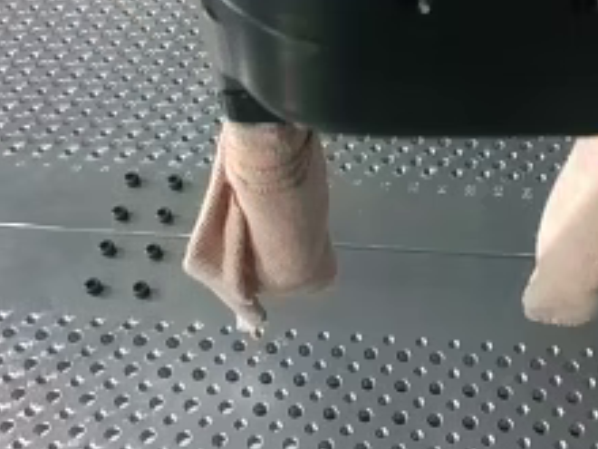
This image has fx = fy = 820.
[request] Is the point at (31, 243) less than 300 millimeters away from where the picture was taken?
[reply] no
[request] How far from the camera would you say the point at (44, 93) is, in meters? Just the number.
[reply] 0.660
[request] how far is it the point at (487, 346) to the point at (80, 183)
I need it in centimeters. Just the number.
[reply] 30.4
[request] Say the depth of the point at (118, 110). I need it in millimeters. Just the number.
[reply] 643
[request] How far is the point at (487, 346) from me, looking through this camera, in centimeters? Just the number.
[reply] 49.0
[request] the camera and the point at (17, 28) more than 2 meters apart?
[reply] no
